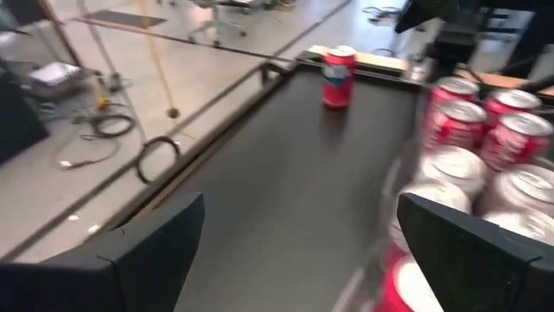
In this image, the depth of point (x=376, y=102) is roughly 657 mm.
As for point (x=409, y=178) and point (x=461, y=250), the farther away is point (x=409, y=178).
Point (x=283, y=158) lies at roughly 533 mm from the camera.
